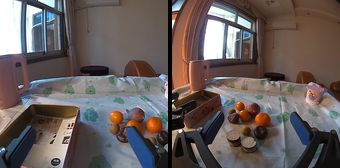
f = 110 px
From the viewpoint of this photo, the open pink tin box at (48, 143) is 207 mm away.
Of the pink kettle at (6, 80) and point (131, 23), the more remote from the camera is point (131, 23).
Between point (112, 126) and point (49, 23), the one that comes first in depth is point (112, 126).
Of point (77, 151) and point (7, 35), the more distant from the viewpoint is point (7, 35).
